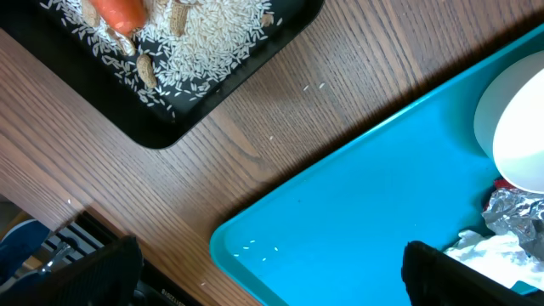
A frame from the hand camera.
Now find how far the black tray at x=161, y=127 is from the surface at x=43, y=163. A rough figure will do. about 15 centimetres
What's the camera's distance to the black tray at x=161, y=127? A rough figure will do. about 25 centimetres
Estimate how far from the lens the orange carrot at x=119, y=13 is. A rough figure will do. about 19 centimetres
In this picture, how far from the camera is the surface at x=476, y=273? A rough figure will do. about 7 centimetres
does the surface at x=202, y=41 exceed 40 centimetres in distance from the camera no
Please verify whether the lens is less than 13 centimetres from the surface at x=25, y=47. no
